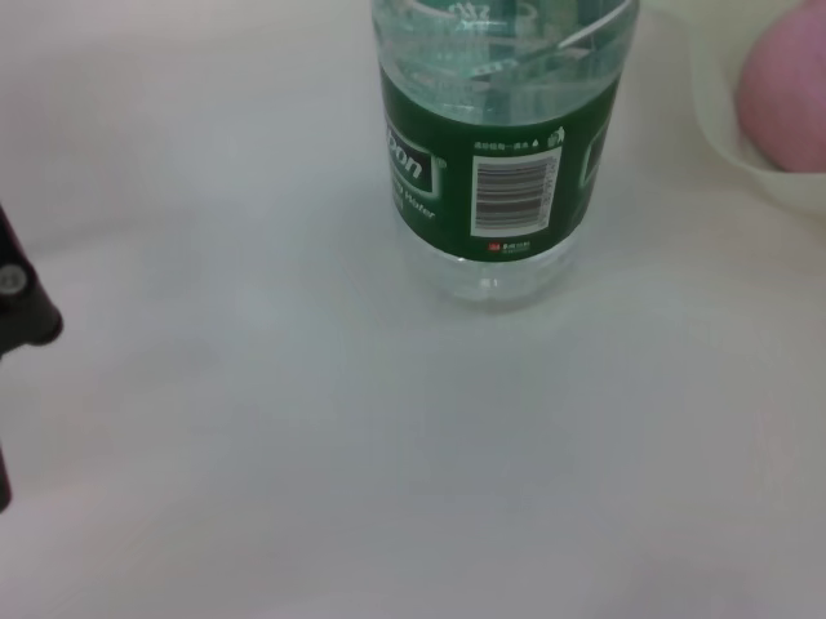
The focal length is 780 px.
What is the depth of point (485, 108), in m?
0.171
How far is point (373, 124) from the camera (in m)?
0.283
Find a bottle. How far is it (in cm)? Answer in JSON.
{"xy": [500, 87], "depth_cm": 16.6}
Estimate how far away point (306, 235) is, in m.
0.259
